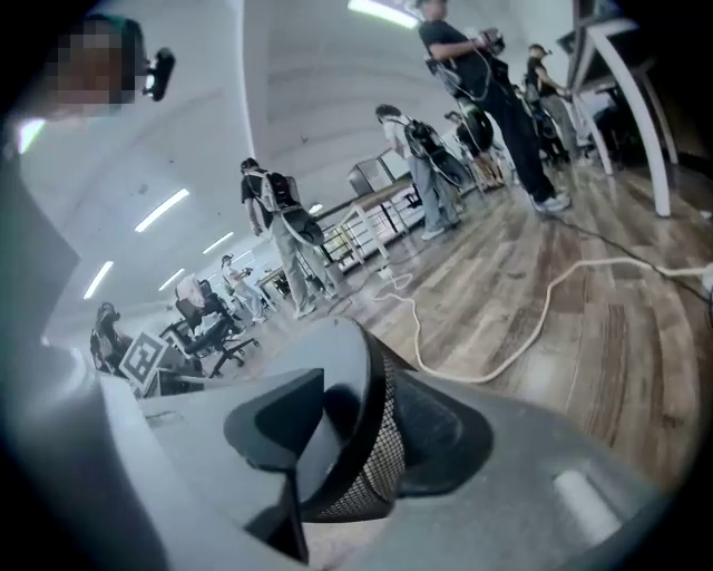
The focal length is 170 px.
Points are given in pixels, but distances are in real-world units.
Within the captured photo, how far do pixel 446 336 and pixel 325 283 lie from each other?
4.583 ft

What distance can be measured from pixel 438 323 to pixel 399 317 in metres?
0.20

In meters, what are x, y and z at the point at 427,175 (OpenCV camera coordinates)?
(0.697, -1.114, 1.459)

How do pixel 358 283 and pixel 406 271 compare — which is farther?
pixel 358 283

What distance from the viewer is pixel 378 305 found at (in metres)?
0.95

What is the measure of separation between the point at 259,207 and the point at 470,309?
73.26 inches

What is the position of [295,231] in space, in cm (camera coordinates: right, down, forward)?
(-56.8, -49.4, 144.2)

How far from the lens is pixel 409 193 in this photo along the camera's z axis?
9.433 ft

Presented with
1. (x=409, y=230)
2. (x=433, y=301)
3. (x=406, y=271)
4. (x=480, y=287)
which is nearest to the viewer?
(x=480, y=287)

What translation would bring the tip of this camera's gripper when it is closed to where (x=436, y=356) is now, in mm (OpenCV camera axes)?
(225, 145, 321)

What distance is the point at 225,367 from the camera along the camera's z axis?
153.0cm

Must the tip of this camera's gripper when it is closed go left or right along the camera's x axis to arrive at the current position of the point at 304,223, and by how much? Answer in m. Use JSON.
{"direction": "left", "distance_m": 0.502}

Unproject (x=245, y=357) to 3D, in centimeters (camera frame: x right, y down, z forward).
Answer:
(-118.9, 75.8, 150.8)

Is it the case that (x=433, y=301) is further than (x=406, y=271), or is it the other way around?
(x=406, y=271)

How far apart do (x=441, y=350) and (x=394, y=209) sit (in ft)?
9.69

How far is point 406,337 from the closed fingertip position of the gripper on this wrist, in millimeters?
517

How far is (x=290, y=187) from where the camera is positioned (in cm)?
146.6

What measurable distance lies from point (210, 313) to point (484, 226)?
111.77 inches

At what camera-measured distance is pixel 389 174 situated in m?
2.17

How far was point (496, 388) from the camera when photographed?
25.1cm

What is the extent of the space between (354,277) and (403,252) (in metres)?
0.64

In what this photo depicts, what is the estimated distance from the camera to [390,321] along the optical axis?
72.7 cm

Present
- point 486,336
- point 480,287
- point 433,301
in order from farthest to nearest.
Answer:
point 433,301 > point 480,287 > point 486,336

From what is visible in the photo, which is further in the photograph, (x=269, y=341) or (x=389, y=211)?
(x=389, y=211)

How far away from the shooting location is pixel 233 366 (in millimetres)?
1443

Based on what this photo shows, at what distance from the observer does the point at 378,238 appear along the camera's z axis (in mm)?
1946

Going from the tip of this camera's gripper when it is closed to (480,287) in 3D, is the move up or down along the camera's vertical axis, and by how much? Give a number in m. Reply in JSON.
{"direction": "up", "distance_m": 0.047}
